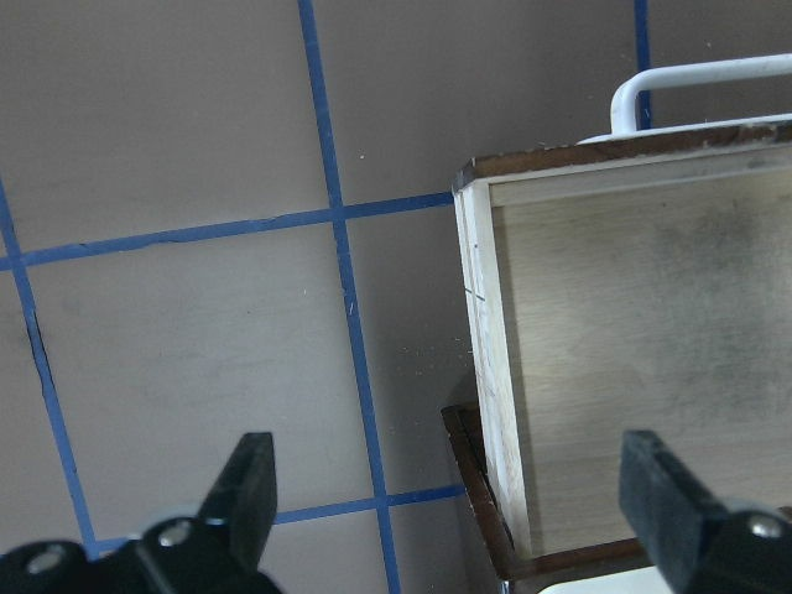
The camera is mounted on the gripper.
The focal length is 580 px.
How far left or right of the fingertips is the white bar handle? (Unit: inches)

In the left-right direction, the white bar handle is displaced from the claw by 4.5 inches right.

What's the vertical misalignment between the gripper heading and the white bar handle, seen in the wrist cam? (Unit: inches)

In the wrist camera image, the vertical offset of the white bar handle from the gripper's pointing line is 4.6 inches up.

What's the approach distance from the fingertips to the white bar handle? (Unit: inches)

Along the gripper's pointing direction, the white bar handle lies ahead of the fingertips by 6.2 inches.

